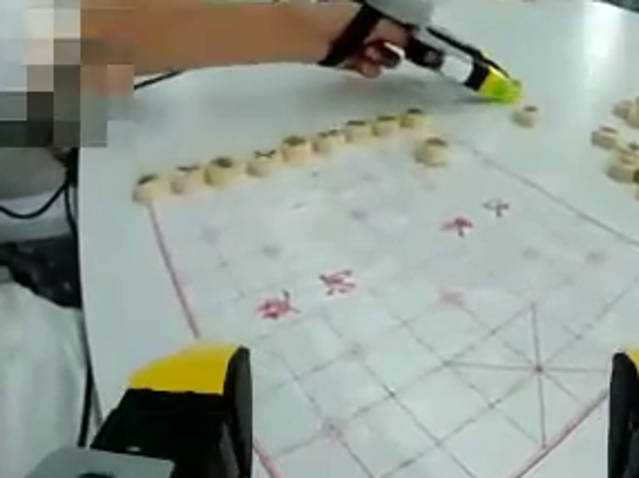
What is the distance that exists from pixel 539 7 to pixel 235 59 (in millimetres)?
773

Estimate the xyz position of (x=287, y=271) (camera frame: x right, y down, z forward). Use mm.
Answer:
(-19, 19, 272)

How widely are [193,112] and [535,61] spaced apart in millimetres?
443

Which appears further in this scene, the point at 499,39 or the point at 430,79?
the point at 499,39

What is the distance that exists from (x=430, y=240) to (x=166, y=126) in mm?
288

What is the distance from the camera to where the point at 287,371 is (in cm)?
21.7

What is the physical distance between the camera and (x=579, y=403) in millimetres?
180

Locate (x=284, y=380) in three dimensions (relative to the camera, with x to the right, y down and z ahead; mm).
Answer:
(-18, 66, 214)

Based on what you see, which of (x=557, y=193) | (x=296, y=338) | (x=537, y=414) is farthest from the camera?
(x=557, y=193)

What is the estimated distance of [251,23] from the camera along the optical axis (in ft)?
1.294

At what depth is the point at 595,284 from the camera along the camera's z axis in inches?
9.21

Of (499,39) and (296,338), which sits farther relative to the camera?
(499,39)

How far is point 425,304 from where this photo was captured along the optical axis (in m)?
0.242

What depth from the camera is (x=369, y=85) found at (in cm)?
49.4

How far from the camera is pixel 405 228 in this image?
0.966 ft

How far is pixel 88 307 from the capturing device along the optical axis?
0.831ft

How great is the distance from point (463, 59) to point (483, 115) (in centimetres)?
5.8

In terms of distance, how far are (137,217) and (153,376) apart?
0.243 meters

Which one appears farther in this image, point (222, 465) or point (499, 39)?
point (499, 39)

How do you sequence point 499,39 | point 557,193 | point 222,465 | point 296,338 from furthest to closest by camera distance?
point 499,39 > point 557,193 > point 296,338 > point 222,465

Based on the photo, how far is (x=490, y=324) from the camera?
226mm

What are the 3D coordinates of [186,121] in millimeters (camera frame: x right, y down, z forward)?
(-134, -108, 442)

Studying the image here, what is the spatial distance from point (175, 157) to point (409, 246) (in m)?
0.220
